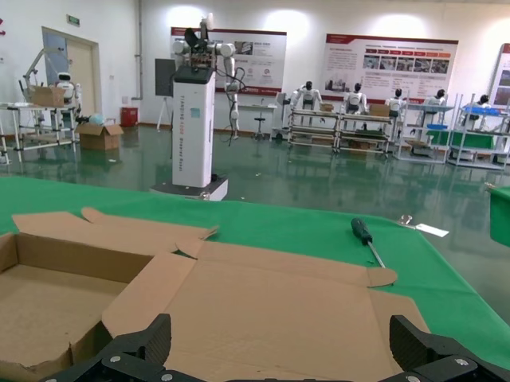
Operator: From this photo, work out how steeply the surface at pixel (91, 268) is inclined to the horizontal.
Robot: ~82°
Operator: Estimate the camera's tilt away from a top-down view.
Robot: ~73°
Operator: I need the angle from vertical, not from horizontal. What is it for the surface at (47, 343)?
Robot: ~88°
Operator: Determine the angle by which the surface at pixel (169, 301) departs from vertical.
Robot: ~78°
